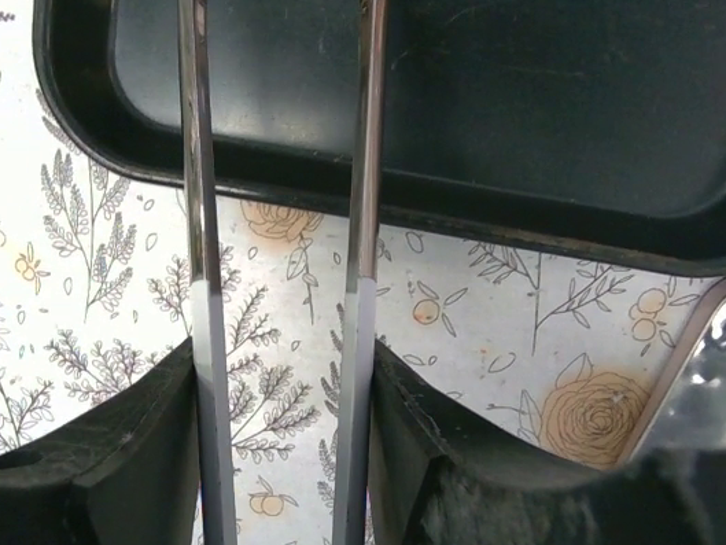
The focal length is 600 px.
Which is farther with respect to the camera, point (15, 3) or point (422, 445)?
point (15, 3)

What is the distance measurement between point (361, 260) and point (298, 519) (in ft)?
0.51

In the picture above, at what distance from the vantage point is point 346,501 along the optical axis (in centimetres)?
12.0

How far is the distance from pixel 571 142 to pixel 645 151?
0.02 m

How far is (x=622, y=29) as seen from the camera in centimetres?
19.7

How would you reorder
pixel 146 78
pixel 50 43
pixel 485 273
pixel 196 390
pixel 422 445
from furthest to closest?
pixel 485 273 → pixel 146 78 → pixel 50 43 → pixel 196 390 → pixel 422 445

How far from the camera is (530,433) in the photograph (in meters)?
0.23

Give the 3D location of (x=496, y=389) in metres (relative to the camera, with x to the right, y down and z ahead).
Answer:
(0.048, 0.043, 0.225)

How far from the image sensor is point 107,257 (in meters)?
0.21

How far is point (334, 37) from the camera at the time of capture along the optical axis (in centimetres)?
19.3

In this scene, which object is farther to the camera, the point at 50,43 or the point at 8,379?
the point at 8,379

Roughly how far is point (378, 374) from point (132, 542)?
5.9cm

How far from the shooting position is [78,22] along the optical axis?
0.575 ft

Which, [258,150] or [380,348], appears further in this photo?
[258,150]

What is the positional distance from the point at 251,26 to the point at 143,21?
0.118 ft

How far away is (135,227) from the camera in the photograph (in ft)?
0.67

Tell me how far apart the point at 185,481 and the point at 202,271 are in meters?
0.04

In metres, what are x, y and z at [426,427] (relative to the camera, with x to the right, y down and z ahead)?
(0.009, 0.023, 0.089)

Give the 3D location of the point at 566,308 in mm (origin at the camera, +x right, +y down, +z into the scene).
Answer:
(70, 13, 219)

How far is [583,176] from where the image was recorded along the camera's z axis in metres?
0.21

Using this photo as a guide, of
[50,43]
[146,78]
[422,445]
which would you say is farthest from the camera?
[146,78]

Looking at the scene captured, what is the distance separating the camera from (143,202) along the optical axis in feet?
0.67

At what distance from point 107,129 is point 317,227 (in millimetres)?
77
